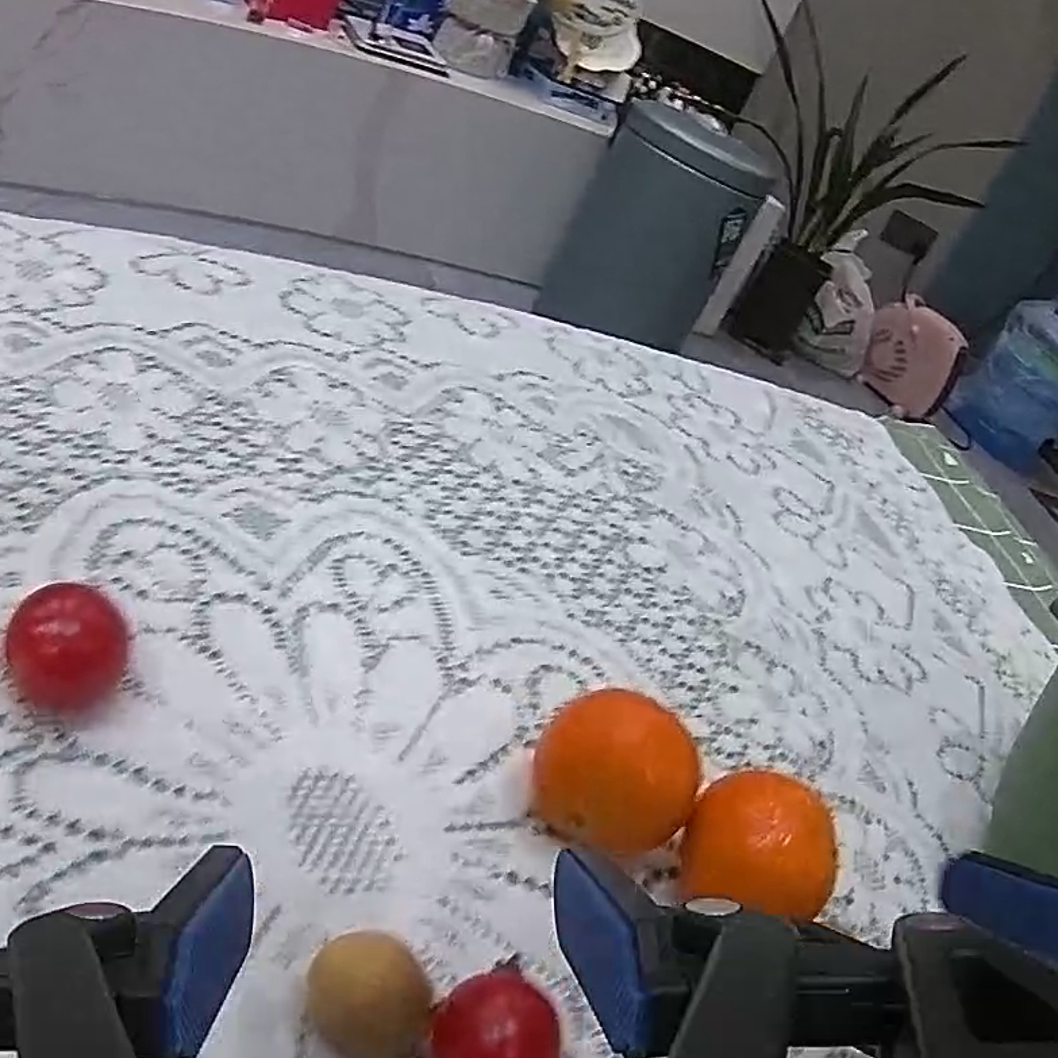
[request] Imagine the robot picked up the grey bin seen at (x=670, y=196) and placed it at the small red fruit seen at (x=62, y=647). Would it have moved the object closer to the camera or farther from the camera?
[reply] closer
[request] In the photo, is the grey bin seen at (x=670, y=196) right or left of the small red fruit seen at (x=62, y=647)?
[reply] right
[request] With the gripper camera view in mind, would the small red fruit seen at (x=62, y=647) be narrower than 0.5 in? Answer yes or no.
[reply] no
